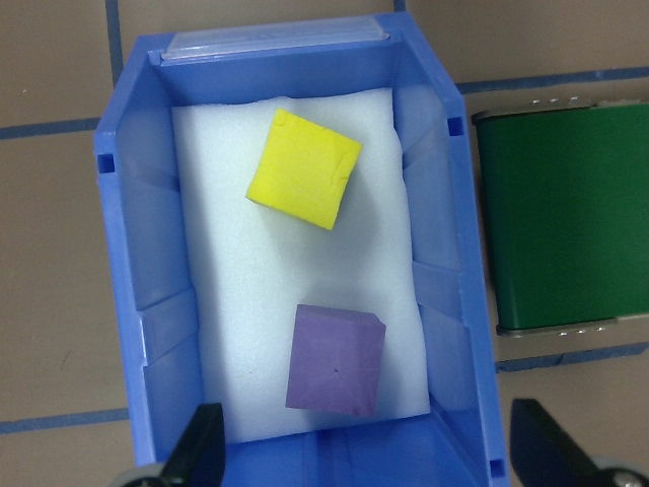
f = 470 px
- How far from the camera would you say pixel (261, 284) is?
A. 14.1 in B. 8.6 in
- A.
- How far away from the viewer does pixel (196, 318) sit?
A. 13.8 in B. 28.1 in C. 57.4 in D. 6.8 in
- A.
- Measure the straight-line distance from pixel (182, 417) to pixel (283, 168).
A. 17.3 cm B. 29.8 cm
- A.
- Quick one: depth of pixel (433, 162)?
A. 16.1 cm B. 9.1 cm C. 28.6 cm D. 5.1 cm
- C.
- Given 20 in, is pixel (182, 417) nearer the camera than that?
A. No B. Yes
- B.
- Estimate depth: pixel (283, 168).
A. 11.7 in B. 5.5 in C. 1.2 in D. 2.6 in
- A.
